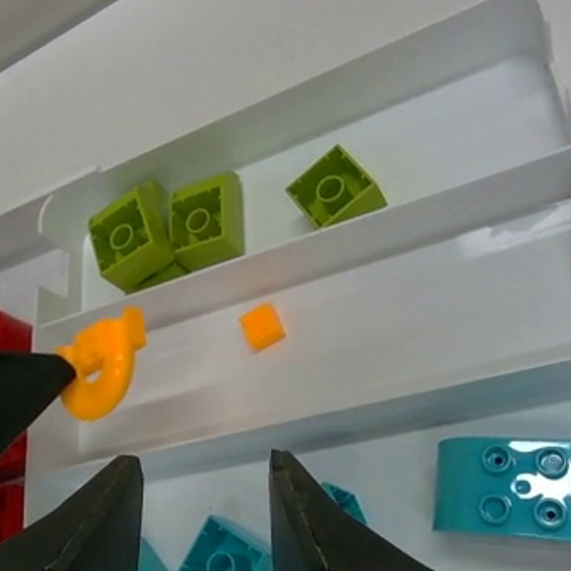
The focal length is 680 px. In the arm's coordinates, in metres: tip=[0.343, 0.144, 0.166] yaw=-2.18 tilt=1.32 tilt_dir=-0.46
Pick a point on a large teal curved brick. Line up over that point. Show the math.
Large teal curved brick: pixel (534, 488)
Spot straight below the gripper: (398, 554)
Offset right in the picture ~ 0.056 m
Offset up in the picture ~ 0.010 m
Picture right, in the arm's axes = (cos(yaw), sin(yaw)) = (cos(-2.18), sin(-2.18)) = (-0.572, -0.820)
Picture up, in the arm's axes = (-sin(yaw), cos(yaw)) = (0.820, -0.572)
Move = offset right * picture right + offset up * picture up = 0.056 * (-0.572, -0.820) + 0.010 * (0.820, -0.572) = (-0.024, -0.052) m
Target = tip + move = (0.343, 0.144) + (-0.024, -0.052) = (0.319, 0.092) m
Distance to move = sqrt((-0.024)**2 + (-0.052)**2) = 0.057 m
Already lined up (within 0.02 m)? 0.057 >= 0.02, so no
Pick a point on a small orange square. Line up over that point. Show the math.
Small orange square: pixel (261, 324)
Spot straight below the gripper: (398, 554)
Offset right in the picture ~ -0.049 m
Offset up in the picture ~ 0.107 m
Picture right, in the arm's axes = (cos(yaw), sin(yaw)) = (cos(-2.18), sin(-2.18)) = (-0.572, -0.820)
Picture up, in the arm's axes = (-sin(yaw), cos(yaw)) = (0.820, -0.572)
Move = offset right * picture right + offset up * picture up = -0.049 * (-0.572, -0.820) + 0.107 * (0.820, -0.572) = (0.116, -0.021) m
Target = tip + move = (0.343, 0.144) + (0.116, -0.021) = (0.459, 0.123) m
Distance to move = sqrt(0.116**2 + (-0.021)**2) = 0.118 m
Already lined up (within 0.02 m)? 0.118 >= 0.02, so no
